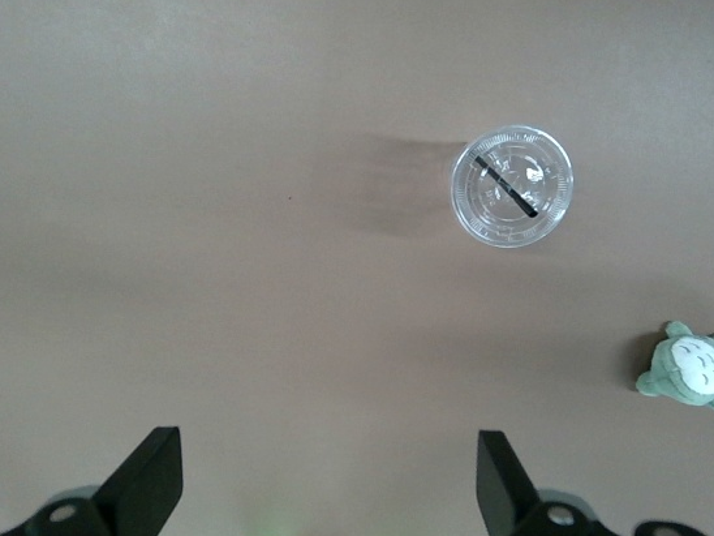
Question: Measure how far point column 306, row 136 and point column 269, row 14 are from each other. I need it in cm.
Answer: My estimate is 12.3 centimetres.

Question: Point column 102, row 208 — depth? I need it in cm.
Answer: Point column 102, row 208 sits about 55.4 centimetres away.

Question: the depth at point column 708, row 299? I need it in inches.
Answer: Depth: 22.5 inches.

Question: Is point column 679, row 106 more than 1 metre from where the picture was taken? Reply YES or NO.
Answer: NO

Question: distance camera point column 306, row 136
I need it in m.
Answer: Roughly 0.529 metres from the viewpoint.

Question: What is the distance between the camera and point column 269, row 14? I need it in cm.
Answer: Maybe 49.7 centimetres.

